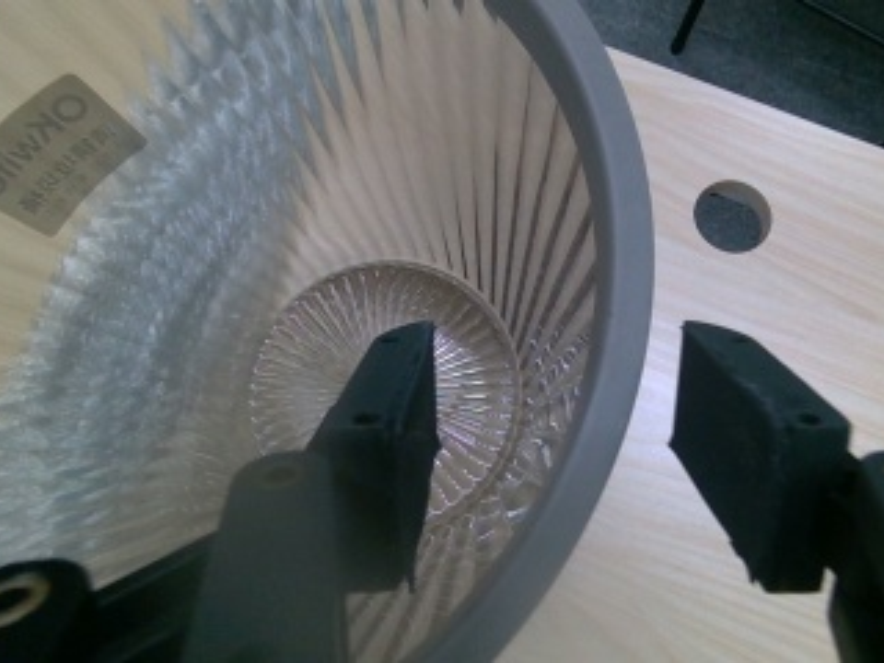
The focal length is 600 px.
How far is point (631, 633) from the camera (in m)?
0.331
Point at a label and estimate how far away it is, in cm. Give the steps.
Pixel: (51, 145)
Endpoints: (6, 120), (85, 197)
Apparent size = √((85 − 6)² + (197 − 120)²) = 110 px
Physical size ≈ 3.5 cm
Distance = focal length × physical size / apparent size = 600 × 3.5 / 110 = 19.1 cm
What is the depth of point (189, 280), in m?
0.282
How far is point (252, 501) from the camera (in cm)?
6.3
